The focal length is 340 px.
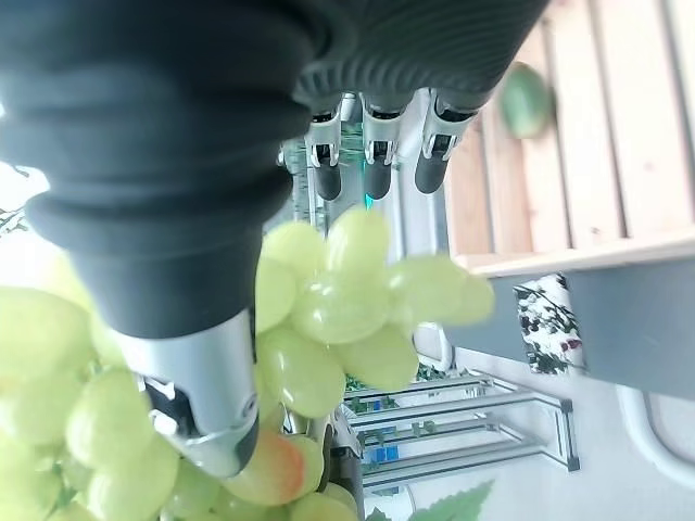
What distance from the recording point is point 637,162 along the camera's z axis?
1.177 feet

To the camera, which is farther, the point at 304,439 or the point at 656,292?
the point at 656,292

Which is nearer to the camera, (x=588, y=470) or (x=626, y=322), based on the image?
(x=626, y=322)

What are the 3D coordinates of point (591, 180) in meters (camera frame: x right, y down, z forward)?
(0.310, -0.114, 0.409)

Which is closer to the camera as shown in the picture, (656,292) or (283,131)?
(283,131)

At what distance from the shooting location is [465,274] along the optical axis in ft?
0.35

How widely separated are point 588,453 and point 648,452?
0.620 feet

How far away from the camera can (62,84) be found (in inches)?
1.62

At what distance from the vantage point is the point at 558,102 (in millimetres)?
444

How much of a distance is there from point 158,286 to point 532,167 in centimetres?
56.0

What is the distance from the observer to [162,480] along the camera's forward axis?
0.09 m

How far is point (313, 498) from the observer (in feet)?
0.40

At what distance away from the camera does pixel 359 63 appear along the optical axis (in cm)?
7.3

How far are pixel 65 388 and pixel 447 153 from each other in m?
0.17

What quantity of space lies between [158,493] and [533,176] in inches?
21.94

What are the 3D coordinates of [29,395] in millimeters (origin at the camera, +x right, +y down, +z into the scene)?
(-75, 30, 86)

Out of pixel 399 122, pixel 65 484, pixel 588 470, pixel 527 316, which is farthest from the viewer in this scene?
pixel 588 470

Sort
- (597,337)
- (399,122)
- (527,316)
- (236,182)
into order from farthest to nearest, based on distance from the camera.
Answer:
(527,316) > (597,337) > (399,122) > (236,182)

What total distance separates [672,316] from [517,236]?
19.4 cm

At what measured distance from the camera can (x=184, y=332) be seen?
62 millimetres

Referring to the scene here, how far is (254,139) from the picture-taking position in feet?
0.17

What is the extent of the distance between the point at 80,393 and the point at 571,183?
526mm

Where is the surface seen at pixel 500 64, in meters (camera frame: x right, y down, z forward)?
(0.041, -0.051, 0.083)
